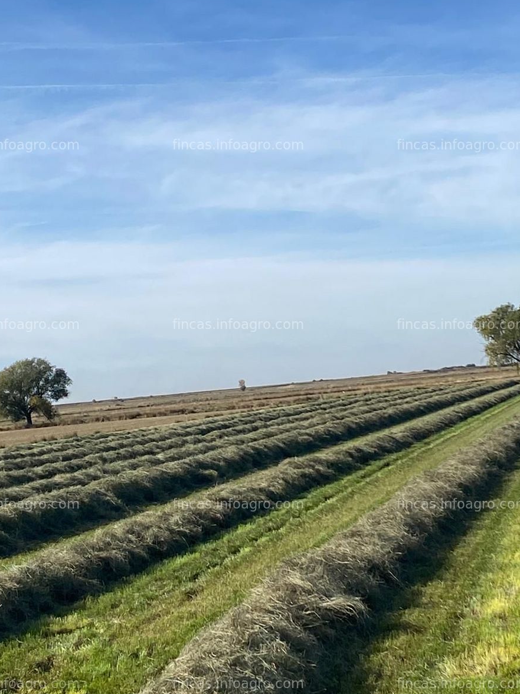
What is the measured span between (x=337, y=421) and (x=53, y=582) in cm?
2924

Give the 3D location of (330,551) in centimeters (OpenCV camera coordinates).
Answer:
(111, 325, 1166)

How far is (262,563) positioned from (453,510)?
5.38 m

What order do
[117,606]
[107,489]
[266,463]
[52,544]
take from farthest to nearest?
[266,463] > [107,489] > [52,544] > [117,606]

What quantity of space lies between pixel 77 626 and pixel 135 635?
3.68ft

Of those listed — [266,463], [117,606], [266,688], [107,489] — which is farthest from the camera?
[266,463]

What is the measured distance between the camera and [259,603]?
9.14 metres

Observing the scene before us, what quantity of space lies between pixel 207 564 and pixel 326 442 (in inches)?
804

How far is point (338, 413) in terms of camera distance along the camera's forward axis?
46618 mm

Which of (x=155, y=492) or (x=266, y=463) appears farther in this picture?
(x=266, y=463)

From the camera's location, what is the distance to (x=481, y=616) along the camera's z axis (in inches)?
387

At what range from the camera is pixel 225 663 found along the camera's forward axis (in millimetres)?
7510

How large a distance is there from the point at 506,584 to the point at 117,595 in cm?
602

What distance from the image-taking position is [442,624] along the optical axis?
31.6 ft

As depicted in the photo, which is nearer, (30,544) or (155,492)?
(30,544)

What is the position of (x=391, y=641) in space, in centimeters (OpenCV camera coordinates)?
(163, 367, 920)

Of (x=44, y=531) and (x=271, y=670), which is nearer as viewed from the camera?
(x=271, y=670)

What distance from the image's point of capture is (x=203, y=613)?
34.1ft

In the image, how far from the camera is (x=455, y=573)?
12.0 metres

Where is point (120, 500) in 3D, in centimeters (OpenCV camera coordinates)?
(-383, 424, 1999)

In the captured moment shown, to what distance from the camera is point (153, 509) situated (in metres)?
19.4

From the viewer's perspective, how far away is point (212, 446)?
102 ft

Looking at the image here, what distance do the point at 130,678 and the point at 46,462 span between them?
72.1ft
